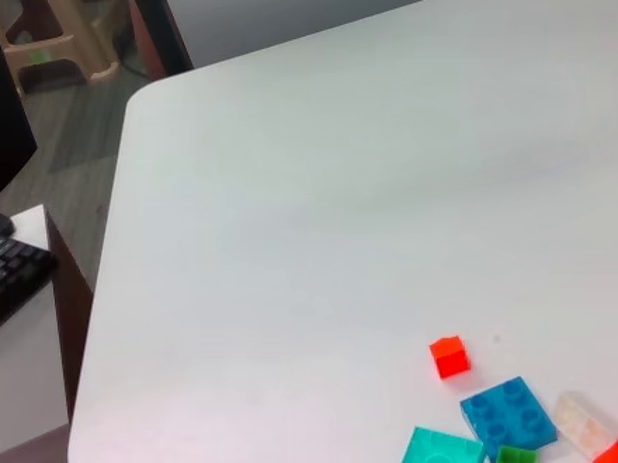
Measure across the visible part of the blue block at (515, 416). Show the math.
True size ≈ 3.0 cm
Opposite edges: (476, 435), (540, 406)
Size in pixels = √((540 - 476)² + (435 - 406)²) = 70 px
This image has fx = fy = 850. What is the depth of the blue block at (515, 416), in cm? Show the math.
Depth = focal length × true size / size in pixels = 850 × 3.0 / 70 = 36.4 cm
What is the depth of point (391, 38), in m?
0.704
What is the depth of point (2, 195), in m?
2.244
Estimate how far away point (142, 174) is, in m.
0.645
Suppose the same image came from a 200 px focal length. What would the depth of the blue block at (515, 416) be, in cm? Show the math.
Depth = focal length × true size / size in pixels = 200 × 3.0 / 70 = 8.6 cm
